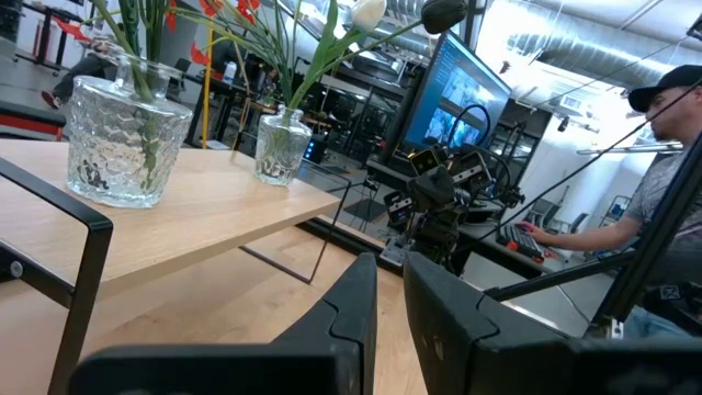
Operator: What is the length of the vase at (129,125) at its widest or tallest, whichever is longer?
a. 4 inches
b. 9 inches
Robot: a.
